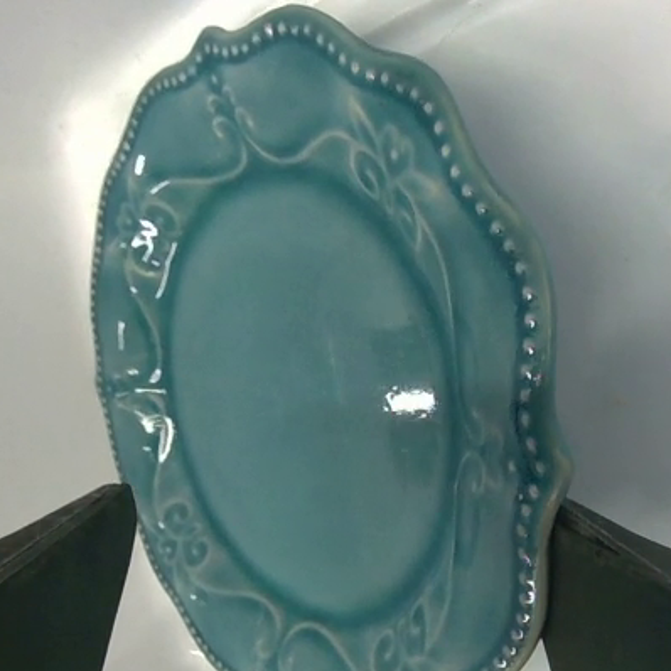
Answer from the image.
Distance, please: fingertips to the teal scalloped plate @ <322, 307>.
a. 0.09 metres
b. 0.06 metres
b.
